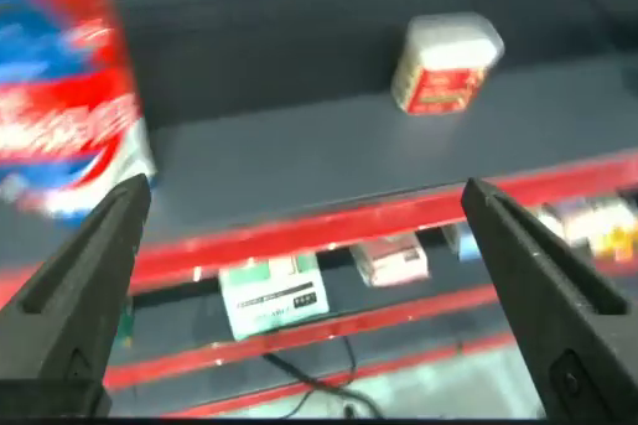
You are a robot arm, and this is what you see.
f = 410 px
How far is the pouch away from the small cotton swab box? -> The distance is about 35.8 centimetres.
Looking at the small cotton swab box, how wide is it? -> 8.6 centimetres, roughly.
distance camera the pouch -> Estimated at 28.8 centimetres.
How far from the camera would you say the small cotton swab box is? -> Looks like 38.6 centimetres.
